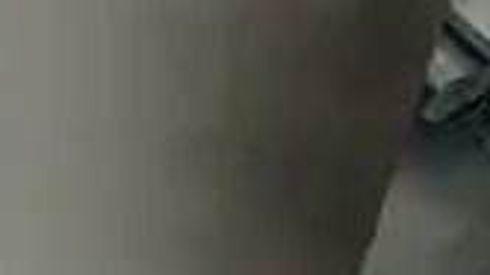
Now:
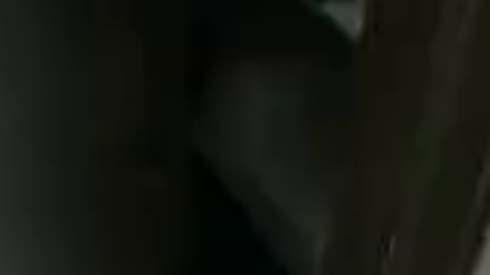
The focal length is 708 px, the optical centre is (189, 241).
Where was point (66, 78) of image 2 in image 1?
[215, 262]
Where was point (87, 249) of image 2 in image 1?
out of view
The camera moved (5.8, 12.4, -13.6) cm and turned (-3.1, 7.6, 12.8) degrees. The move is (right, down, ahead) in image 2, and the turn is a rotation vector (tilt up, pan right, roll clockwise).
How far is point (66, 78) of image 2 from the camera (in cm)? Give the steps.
Same point in image 1: (215, 262)
Lens distortion: small
With the camera's turn undone = (215, 262) rotated by (3.1, -7.6, -12.8) degrees = (121, 228)
Shift in y = 228 - 78 = 150 px
Pixels from centre = 228 - 241 = -13 px
Depth = (focal length * move down - pixels from centre * move ahead) / shift = (708 * 12.4 - (-13) * (-13.6)) / 150 = (8779.2 - 176.8) / 150 = 8602.4 / 150 = 57.3 cm
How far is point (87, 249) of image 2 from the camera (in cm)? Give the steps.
Same point in image 1: out of view, so can't triangulate
Depth: about 69.1 cm
